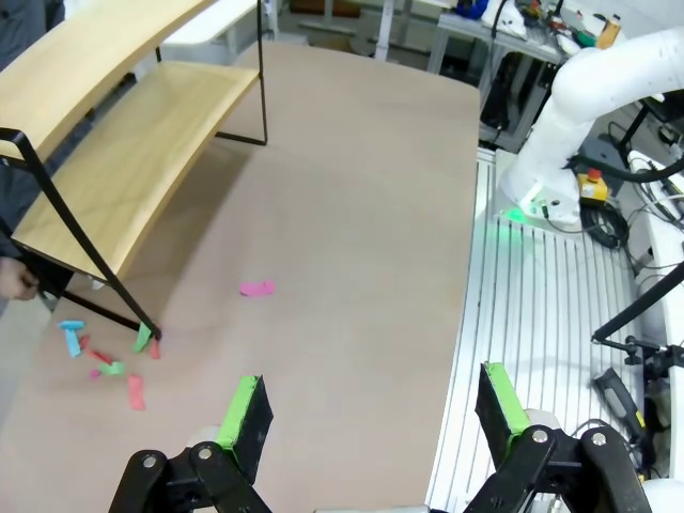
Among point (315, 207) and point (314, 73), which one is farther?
point (314, 73)

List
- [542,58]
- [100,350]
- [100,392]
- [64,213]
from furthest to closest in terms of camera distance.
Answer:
1. [542,58]
2. [100,350]
3. [100,392]
4. [64,213]

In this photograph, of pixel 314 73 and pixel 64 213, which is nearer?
pixel 64 213

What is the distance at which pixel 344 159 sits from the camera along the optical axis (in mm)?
691

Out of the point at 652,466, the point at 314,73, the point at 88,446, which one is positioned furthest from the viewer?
the point at 314,73

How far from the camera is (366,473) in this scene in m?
0.425

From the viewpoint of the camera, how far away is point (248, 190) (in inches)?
24.92

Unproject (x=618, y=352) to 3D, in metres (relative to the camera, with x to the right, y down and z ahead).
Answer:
(0.592, 0.193, 0.689)

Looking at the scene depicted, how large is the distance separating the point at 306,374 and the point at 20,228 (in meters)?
0.427

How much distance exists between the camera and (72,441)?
1.284 feet

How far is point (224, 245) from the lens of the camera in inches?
22.58

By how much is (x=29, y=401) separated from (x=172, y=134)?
0.446 m

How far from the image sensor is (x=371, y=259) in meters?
0.585

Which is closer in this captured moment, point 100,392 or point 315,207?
point 100,392

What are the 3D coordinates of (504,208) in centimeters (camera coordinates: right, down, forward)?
(37.1, -12.9, 85.8)

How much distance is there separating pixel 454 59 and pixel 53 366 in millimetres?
2735

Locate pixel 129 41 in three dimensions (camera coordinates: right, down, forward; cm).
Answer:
(-20.5, -21.0, 28.3)

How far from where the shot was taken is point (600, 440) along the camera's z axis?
0.268ft

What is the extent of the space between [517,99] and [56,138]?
2.464m

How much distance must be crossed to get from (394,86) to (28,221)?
788 mm

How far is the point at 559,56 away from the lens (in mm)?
1496

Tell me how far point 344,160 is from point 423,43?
2.790 m

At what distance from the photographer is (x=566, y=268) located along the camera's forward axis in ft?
2.610
